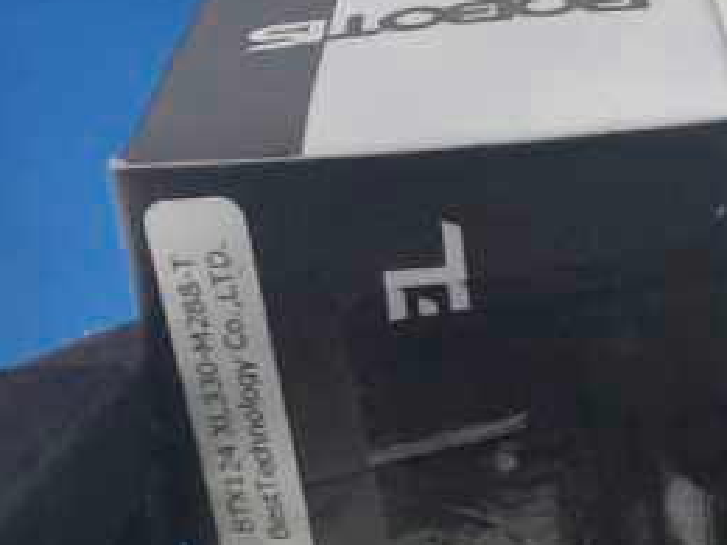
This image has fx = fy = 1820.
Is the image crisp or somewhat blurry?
Somewhat blurry

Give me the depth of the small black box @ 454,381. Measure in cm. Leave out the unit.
14.2

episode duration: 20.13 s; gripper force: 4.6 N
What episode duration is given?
20.13 s

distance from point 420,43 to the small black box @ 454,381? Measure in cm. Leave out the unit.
2.9

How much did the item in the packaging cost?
Can't tell from the photo

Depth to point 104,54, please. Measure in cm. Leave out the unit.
36.6

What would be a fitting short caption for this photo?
Close-up of a labelled product box

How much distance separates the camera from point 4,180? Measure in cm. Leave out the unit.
38.1

